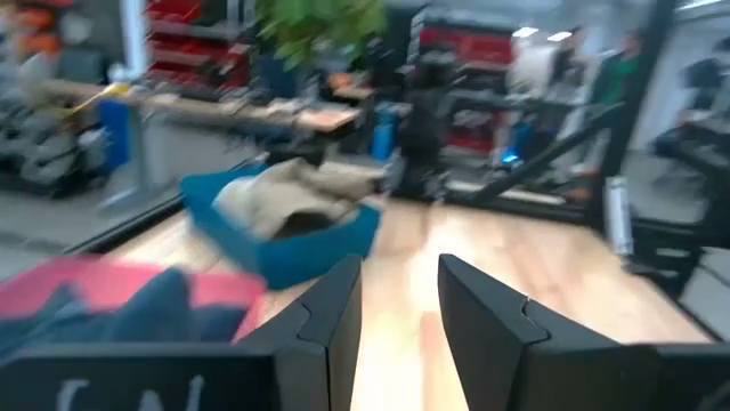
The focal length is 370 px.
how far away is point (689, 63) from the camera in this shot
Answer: About 261.3 cm.
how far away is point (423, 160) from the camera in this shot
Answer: About 75.0 cm.
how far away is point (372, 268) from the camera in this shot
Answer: About 49.8 cm.
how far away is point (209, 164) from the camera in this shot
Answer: About 343.7 cm.
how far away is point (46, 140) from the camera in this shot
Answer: About 256.4 cm.
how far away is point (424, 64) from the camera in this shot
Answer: About 60.1 cm.
